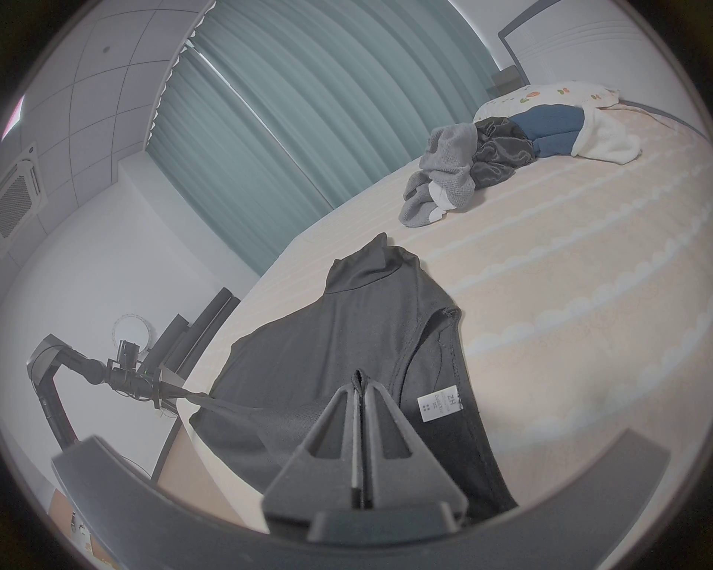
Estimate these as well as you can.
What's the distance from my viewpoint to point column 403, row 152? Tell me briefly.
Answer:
In this image, the depth of point column 403, row 152 is roughly 43.4 inches.
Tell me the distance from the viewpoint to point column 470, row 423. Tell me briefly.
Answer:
Measured from the camera, point column 470, row 423 is 4.0 inches away.
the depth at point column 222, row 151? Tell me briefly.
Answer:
From where the picture was taken, point column 222, row 151 is about 51.4 inches away.
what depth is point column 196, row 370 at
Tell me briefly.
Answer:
In camera coordinates, point column 196, row 370 has a depth of 27.0 inches.
